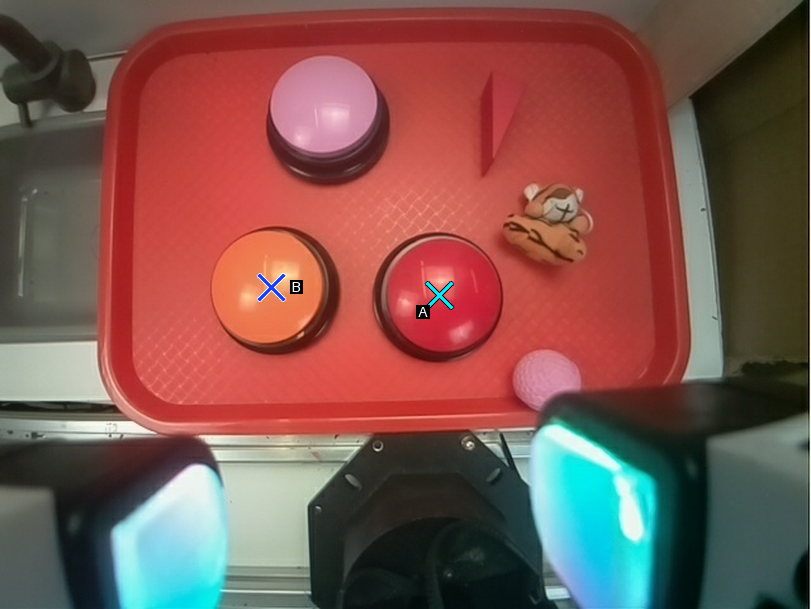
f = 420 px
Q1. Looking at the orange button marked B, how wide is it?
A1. The orange button marked B is roughly 8.1 centimetres across.

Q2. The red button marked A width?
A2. The red button marked A measures 8.3 centimetres across.

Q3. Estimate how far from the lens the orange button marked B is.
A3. The orange button marked B appears at a camera distance of 26.2 centimetres.

